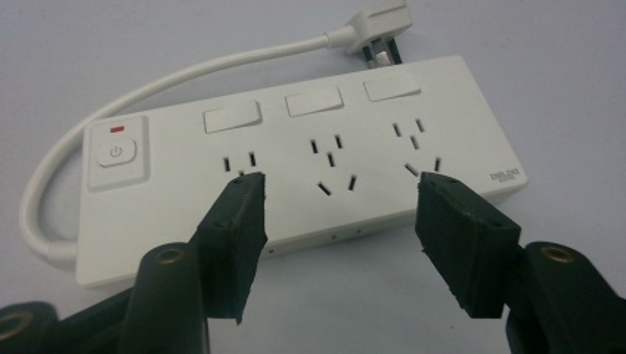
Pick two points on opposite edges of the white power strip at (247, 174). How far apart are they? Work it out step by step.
Physical span ≈ 21.1 cm
Opposite edges: (82, 205), (500, 129)
Span in the image = √((500 − 82)² + (205 − 129)²) = 425 px
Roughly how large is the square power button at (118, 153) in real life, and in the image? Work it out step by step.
Physical span ≈ 3.1 cm
Opposite edges: (86, 155), (146, 152)
Span in the image = √((146 − 86)² + (155 − 152)²) = 60 px
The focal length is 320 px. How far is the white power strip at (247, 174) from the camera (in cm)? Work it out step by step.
Distance = focal length × physical span ÷ span in the image = 320 × 21.1 ÷ 425 = 15.9 cm
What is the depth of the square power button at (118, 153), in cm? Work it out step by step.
Distance = focal length × physical span ÷ span in the image = 320 × 3.1 ÷ 60 = 16.5 cm
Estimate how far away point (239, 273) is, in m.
0.074
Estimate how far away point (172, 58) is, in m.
0.217
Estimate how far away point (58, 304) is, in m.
0.155
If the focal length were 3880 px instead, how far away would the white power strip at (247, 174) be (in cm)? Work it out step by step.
Distance = focal length × physical span ÷ span in the image = 3880 × 21.1 ÷ 425 = 192.6 cm
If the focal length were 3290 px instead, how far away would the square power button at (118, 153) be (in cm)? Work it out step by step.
Distance = focal length × physical span ÷ span in the image = 3290 × 3.1 ÷ 60 = 170.0 cm
